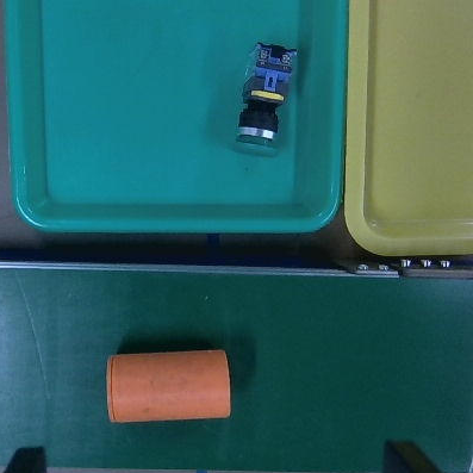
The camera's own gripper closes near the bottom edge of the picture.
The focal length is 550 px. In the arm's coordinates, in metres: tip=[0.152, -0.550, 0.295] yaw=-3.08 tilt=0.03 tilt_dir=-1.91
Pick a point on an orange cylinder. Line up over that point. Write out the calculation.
Orange cylinder: pixel (182, 385)
Spot straight below the gripper: (184, 312)
Offset right in the picture ≈ -0.003 m
Offset up in the picture ≈ -0.044 m
Picture right, in the arm's axes = (cos(yaw), sin(yaw)) = (cos(-3.08), sin(-3.08)) = (-0.998, -0.062)
Picture up, in the arm's axes = (-sin(yaw), cos(yaw)) = (0.062, -0.998)
Move = offset right * picture right + offset up * picture up = -0.003 * (-0.998, -0.062) + (-0.044) * (0.062, -0.998) = (0.000, 0.044) m
Target = tip + move = (0.152, -0.550) + (0.000, 0.044) = (0.152, -0.506) m
Length of the move = sqrt(0.000^2 + 0.044^2) = 0.044 m
Lined up before the move (within 0.02 m)? 0.044 >= 0.02, so no
